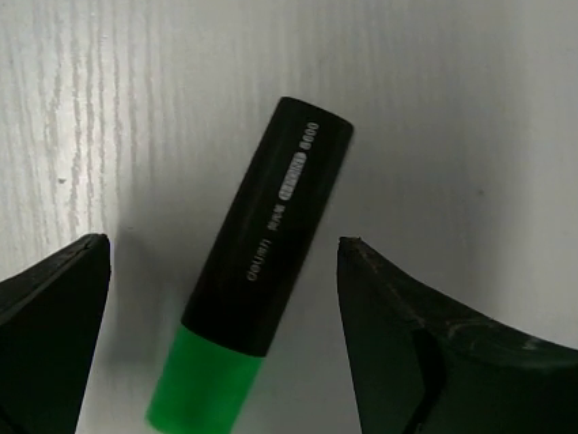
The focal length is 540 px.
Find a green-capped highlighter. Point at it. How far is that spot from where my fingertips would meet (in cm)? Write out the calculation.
Where the fingertips would meet: pixel (220, 249), depth ~ 14.9 cm
Green-capped highlighter: pixel (237, 305), depth ~ 15.2 cm
Ahead = object depth - fingertip depth = 15.2 - 14.9 = 0.3 cm
Right of the fingertips ~ 0.5 cm
Down from the fingertips ~ 1.6 cm
Straight-line distance = sqrt(ahead**2 + right**2 + down**2) = sqrt(0.3**2 + 0.5**2 + 1.6**2) = 1.7 cm
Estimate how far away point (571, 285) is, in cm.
16.8
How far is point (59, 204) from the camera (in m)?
0.163
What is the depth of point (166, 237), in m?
0.165
